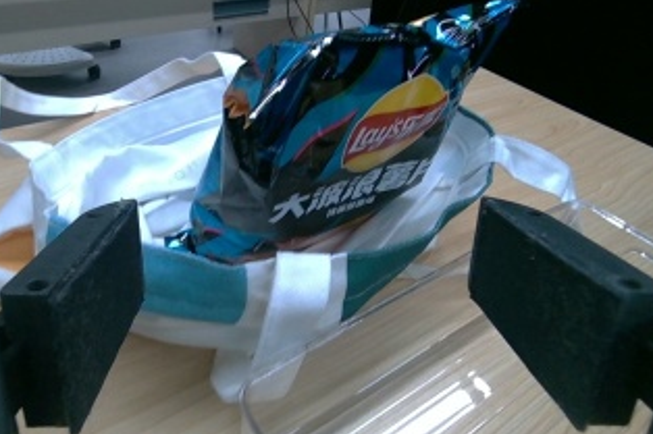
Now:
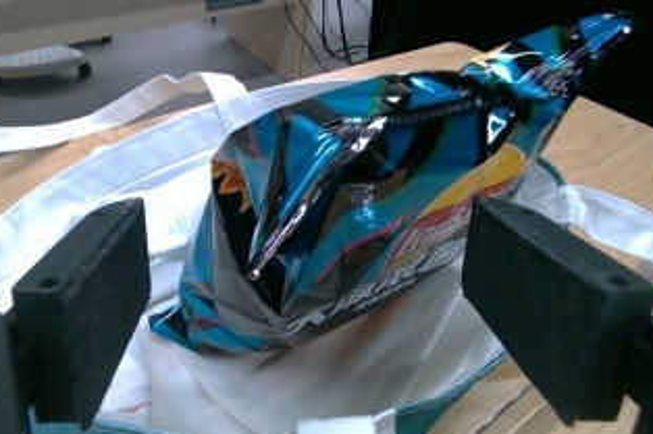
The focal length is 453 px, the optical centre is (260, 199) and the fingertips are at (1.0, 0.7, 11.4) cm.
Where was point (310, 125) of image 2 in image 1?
[291, 43]
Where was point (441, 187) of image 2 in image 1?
[379, 94]
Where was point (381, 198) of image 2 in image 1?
[337, 93]
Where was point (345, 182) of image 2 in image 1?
[312, 79]
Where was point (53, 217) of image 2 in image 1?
[90, 155]
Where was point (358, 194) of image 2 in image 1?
[321, 88]
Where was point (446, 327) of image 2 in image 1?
[398, 228]
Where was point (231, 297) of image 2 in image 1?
[233, 198]
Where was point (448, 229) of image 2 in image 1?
[388, 137]
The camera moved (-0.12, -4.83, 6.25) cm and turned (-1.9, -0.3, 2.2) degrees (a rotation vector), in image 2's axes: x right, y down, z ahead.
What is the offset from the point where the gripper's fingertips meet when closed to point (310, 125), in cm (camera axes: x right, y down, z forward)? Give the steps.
Match in image 1: (291, 43)
Lens distortion: small
Corrected for the turn = (291, 43) rotated by (1.9, 0.3, -2.2) degrees = (287, 25)
Disparity in y = 25 - 125 = -100 px
Pixels from centre = 25 - 199 = -174 px
Depth = (focal length * move down - pixels from centre * move ahead) / disparity = (453 * (-4.83) - (-174) * 6.25) / (-100) = (-2187.99 - (-1087.5)) / (-100) = -1100.49 / (-100) = 11.0 cm
Right of the camera = (x - centre x) * depth / focal length = (310 - 260) * 11.0 / 453 = 1.2 cm
Down from the camera = (y - centre y) * depth / focal length = (125 - 199) * 11.0 / 453 = -1.8 cm
From the fingertips = (right, down, depth) - fingertips = (1.2, -1.8, 11.0) - (1.0, 0.7, 11.4) = (0.2, -2.5, -0.4) cm
Between the fingers? no
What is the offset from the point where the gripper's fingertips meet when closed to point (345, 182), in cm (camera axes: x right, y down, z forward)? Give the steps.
Match in image 1: (312, 79)
Lens distortion: small
Corrected for the turn = (312, 79) rotated by (1.9, 0.3, -2.2) degrees = (310, 61)
Disparity in y = 61 - 182 = -121 px
Pixels from centre = 61 - 199 = -138 px
Depth = (focal length * move down - pixels from centre * move ahead) / disparity = (453 * (-4.83) - (-138) * 6.25) / (-121) = (-2187.99 - (-862.5)) / (-121) = -1325.49 / (-121) = 11.0 cm
Right of the camera = (x - centre x) * depth / focal length = (345 - 260) * 11.0 / 453 = 2.1 cm
Down from the camera = (y - centre y) * depth / focal length = (182 - 199) * 11.0 / 453 = -0.4 cm
From the fingertips = (right, down, depth) - fingertips = (2.1, -0.4, 11.0) - (1.0, 0.7, 11.4) = (1.1, -1.1, -0.4) cm
Between the fingers? maybe
